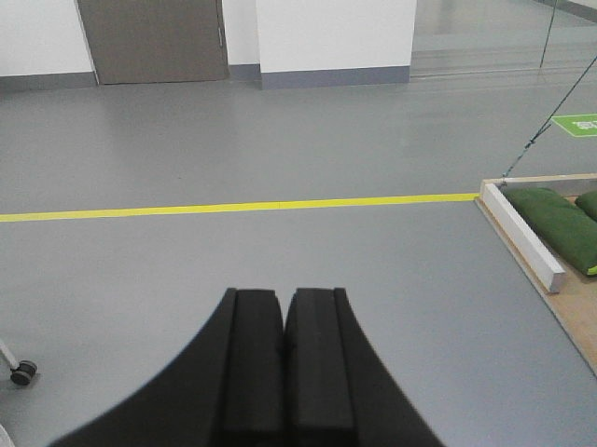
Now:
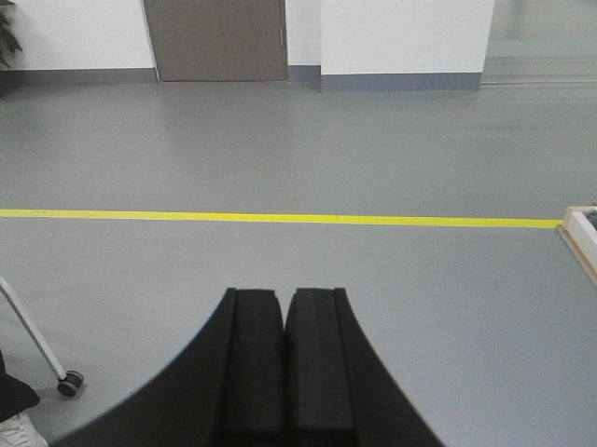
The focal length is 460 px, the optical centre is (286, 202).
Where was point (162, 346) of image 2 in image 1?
[114, 332]
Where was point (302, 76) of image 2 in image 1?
[243, 75]
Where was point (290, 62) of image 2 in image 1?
[230, 62]
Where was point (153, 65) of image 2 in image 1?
[92, 69]
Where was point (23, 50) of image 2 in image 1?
out of view
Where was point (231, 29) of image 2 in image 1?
[170, 31]
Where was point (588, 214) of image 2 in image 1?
[499, 185]
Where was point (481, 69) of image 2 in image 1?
[409, 63]
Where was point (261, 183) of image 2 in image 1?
[206, 177]
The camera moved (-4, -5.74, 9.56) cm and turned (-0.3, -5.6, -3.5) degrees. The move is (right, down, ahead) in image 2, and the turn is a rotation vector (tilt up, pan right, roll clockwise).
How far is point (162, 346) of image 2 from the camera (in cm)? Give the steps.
Match in image 1: (114, 332)
Lens distortion: small
Corrected for the turn = (114, 332) rotated by (0.3, 5.6, 3.5) degrees = (157, 316)
Shift in y = 316 - 346 = -30 px
Pixels from centre = 316 - 202 = 114 px
Depth = (focal length × move down - pixels from centre × move ahead) / shift = (460 × (-5.74) - 114 × 9.56) / (-30) = (-2640.4 - 1089.84) / (-30) = -3730.24 / (-30) = 124.3 cm
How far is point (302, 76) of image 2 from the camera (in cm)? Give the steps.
Match in image 1: (243, 75)
Lens distortion: small
Corrected for the turn = (243, 75) rotated by (0.3, 5.6, 3.5) degrees = (296, 72)
Shift in x = 296 - 302 = -6 px, too small to triangulate
Depth by eye ≈ 310.3 cm
